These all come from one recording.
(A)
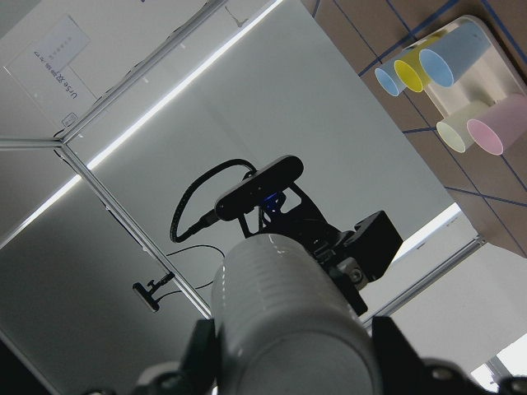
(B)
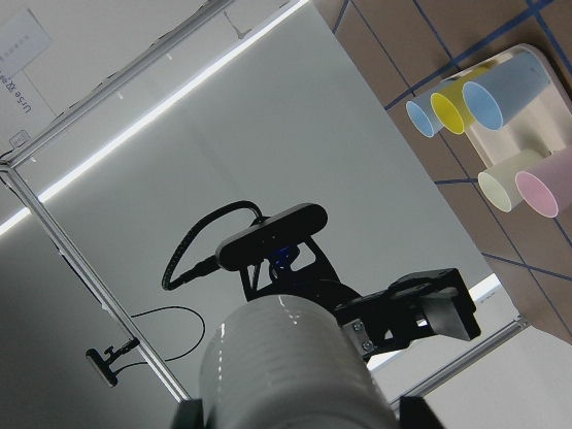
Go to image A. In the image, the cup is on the right.
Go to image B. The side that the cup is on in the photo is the right.
